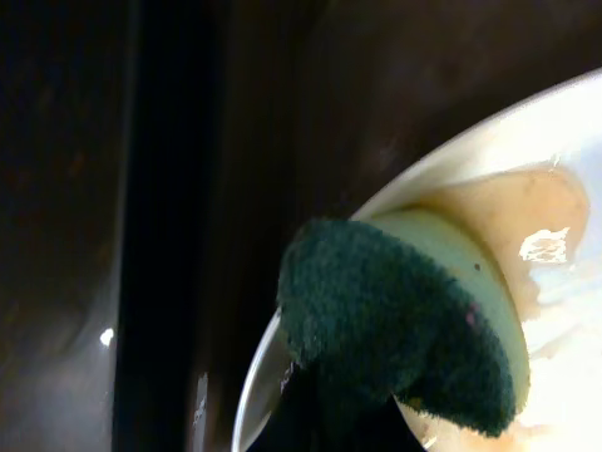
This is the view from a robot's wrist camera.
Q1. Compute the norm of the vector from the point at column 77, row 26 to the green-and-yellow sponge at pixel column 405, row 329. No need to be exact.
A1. 96mm

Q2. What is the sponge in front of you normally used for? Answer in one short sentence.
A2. It is normally used for scrubbing and washing dishes or surfaces.

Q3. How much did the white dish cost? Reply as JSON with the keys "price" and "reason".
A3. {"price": null, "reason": "I can't tell what the dish cost from a photo."}

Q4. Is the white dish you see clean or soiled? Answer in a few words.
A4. Soiled with brownish liquid.

